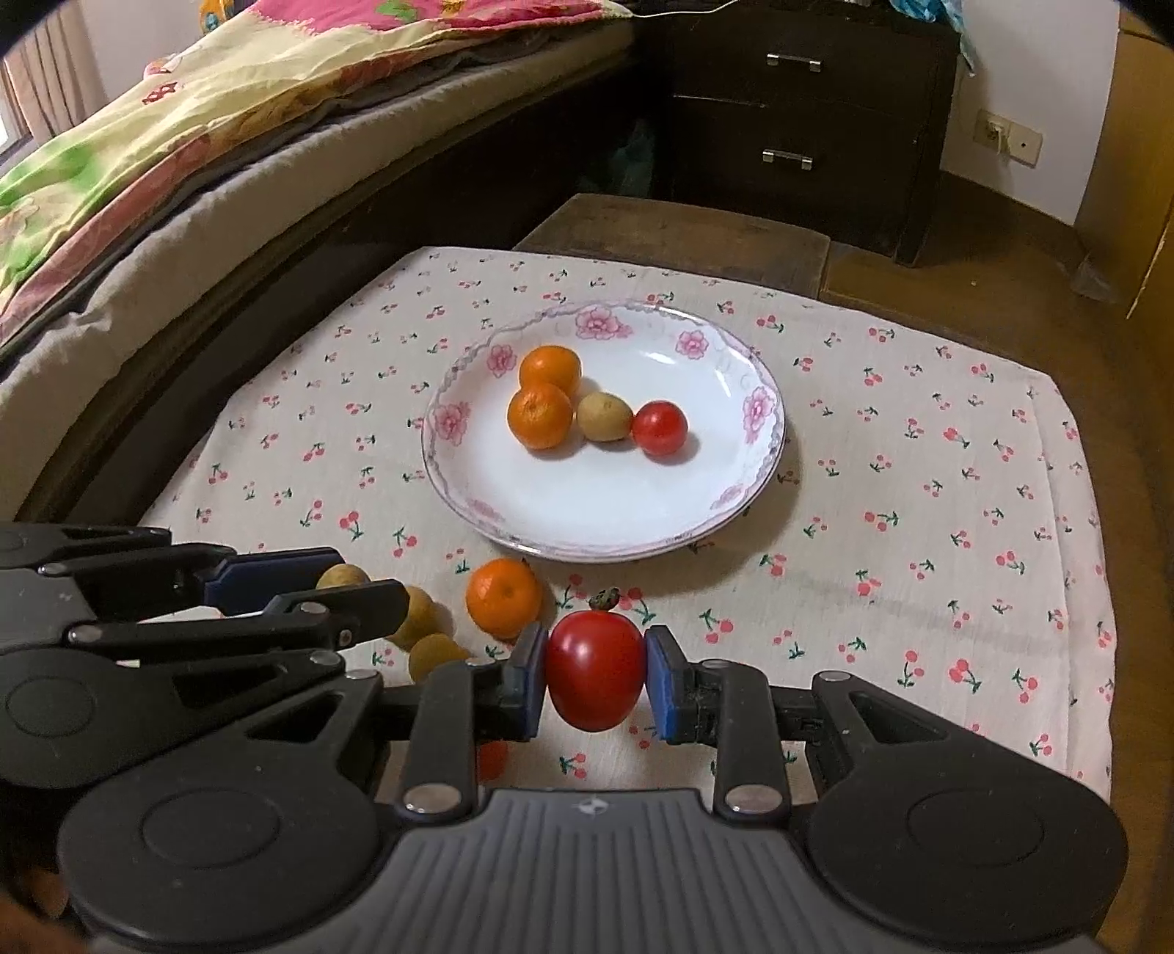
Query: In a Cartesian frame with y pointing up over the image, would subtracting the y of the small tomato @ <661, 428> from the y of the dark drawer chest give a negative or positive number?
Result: positive
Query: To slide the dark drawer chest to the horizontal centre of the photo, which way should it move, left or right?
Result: left
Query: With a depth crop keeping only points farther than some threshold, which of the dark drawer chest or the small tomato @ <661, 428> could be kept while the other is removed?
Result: the dark drawer chest
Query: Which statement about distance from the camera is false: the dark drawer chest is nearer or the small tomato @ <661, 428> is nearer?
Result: the dark drawer chest is nearer
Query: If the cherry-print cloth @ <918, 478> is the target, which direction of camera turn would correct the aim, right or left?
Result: right
